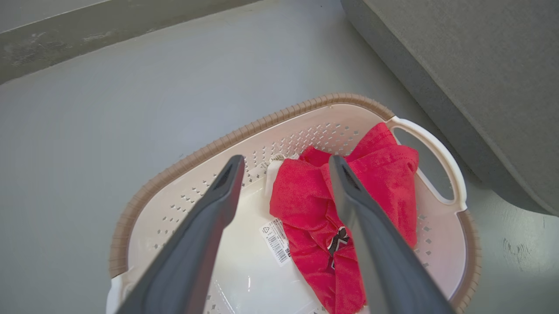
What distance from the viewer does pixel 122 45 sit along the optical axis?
0.368 metres

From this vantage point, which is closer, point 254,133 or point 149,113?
point 254,133

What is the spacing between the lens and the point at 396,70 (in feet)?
1.195

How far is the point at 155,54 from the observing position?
1.220 ft

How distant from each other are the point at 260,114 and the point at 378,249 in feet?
1.049

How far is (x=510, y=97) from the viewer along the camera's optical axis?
0.758ft

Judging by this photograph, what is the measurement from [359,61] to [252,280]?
17.34 inches

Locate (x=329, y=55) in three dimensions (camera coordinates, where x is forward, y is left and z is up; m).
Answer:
(0.434, -0.106, 0.194)

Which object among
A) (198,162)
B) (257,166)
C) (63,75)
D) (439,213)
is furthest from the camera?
(63,75)

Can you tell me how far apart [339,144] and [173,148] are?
0.799ft

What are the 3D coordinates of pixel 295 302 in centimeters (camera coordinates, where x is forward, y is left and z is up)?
(27.3, -2.3, -20.2)

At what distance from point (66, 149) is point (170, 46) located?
0.236 meters

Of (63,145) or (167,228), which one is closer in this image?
(167,228)

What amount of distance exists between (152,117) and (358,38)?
442mm

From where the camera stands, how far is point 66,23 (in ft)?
0.990

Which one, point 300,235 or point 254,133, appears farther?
point 300,235

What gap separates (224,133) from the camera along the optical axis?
1.124ft

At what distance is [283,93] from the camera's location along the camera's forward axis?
1.263 ft

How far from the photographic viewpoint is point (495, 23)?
214 mm

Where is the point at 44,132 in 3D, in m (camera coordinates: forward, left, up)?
(0.299, 0.349, 0.025)

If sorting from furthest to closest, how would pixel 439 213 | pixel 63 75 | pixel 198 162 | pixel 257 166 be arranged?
pixel 63 75 > pixel 257 166 > pixel 439 213 > pixel 198 162

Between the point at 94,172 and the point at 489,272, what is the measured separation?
638 mm

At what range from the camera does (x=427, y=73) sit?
0.307 m
